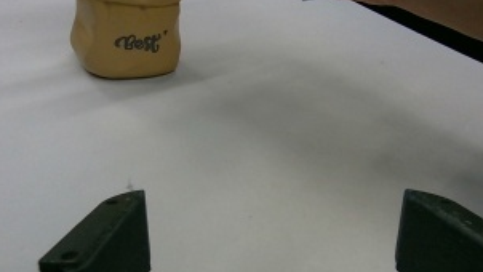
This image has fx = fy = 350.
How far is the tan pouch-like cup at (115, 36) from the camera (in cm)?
25.8
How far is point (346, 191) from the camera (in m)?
0.235
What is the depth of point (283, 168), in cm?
23.9
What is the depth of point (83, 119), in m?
0.233
